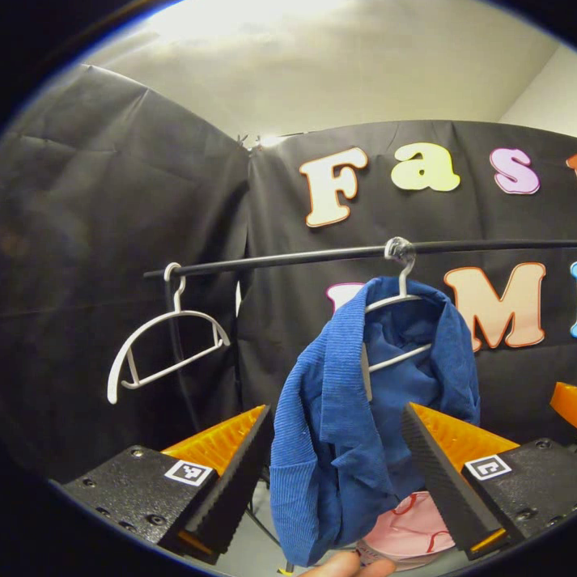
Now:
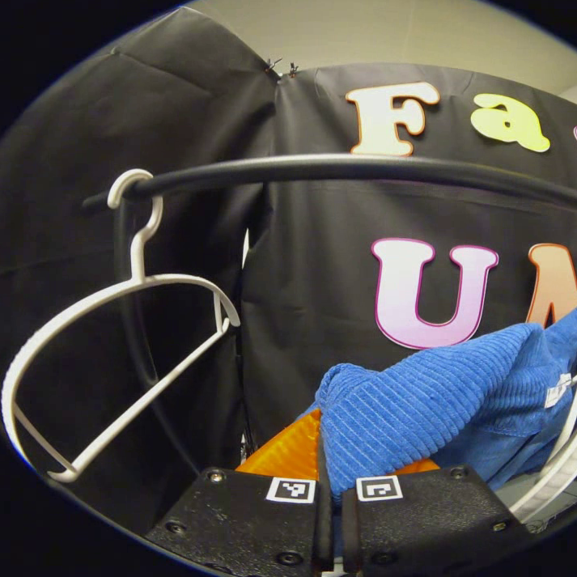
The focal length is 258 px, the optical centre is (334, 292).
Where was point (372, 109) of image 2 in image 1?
[318, 180]
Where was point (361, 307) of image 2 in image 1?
hidden
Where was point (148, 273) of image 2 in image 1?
[171, 315]
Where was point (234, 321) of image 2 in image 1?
[225, 342]
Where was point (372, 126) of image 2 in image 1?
[319, 196]
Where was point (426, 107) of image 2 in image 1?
[357, 171]
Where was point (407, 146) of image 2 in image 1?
[345, 210]
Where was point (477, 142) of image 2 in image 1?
[398, 194]
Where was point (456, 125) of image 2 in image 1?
[382, 181]
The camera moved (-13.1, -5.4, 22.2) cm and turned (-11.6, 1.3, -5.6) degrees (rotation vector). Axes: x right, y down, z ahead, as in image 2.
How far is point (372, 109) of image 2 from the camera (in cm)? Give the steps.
In image 1: (318, 180)
Lens distortion: too large to triangulate
Depth ≈ 56.3 cm
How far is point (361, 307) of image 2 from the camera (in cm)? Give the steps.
In image 1: hidden, so can't triangulate
Depth ≈ 65.2 cm
